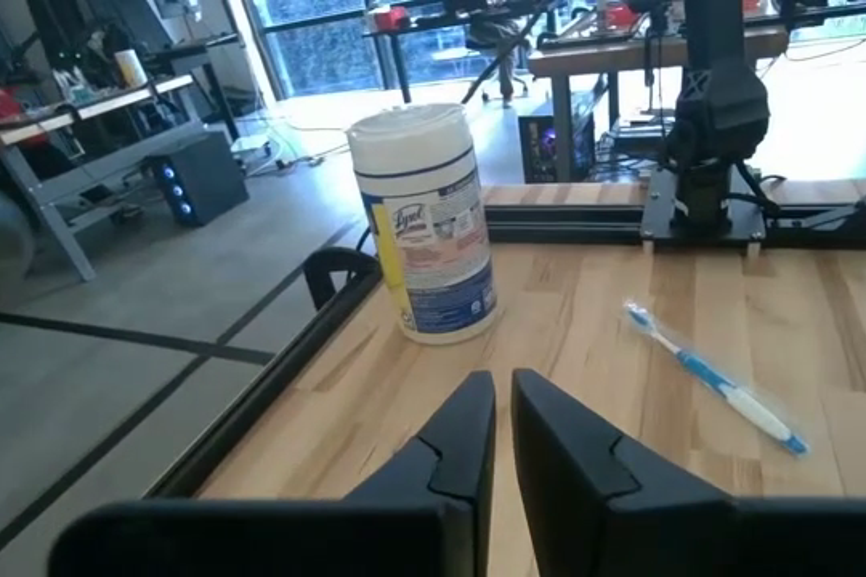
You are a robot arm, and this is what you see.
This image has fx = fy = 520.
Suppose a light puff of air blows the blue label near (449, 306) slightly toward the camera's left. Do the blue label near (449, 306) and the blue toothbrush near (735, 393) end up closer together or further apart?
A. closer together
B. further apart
B. further apart
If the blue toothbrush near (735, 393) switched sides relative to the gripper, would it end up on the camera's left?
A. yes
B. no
A. yes
